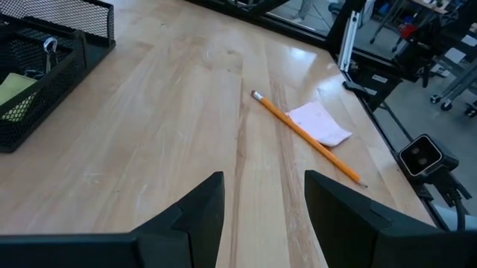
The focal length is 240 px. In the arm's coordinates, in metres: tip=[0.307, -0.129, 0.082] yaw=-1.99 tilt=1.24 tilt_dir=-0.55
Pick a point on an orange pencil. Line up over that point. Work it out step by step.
Orange pencil: pixel (345, 168)
Spot straight below the gripper: (210, 258)
Gap right in the image ≈ 0.145 m
Gap up in the image ≈ 0.115 m
Image right, in the arm's axes = (cos(yaw), sin(yaw)) = (cos(-1.99), sin(-1.99)) = (-0.407, -0.913)
Image up, in the arm's axes = (-sin(yaw), cos(yaw)) = (0.913, -0.407)
Move = gap right × image right + gap up × image up = 0.145 × (-0.407, -0.913) + 0.115 × (0.913, -0.407) = (0.046, -0.179) m
New position = tip + move = (0.307, -0.129) + (0.046, -0.179) = (0.353, -0.308) m
Length of the move = √(0.046² + (-0.179)²) = 0.185 m
Lined up to begin with (within 0.02 m)? 0.185 ≥ 0.02, so no
